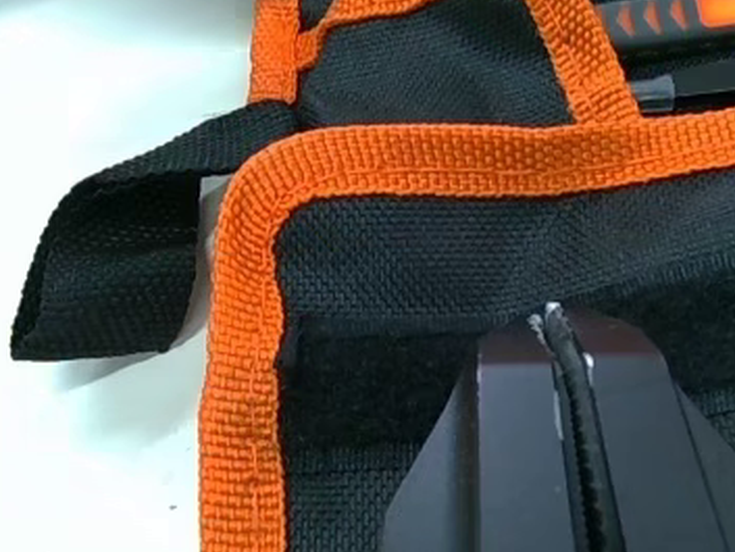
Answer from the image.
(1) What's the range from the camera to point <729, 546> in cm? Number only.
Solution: 5.9
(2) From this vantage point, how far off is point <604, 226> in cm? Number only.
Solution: 11.1
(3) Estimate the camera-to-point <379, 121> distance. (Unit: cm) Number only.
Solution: 13.1
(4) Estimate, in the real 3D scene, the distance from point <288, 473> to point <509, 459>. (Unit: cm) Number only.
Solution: 4.4
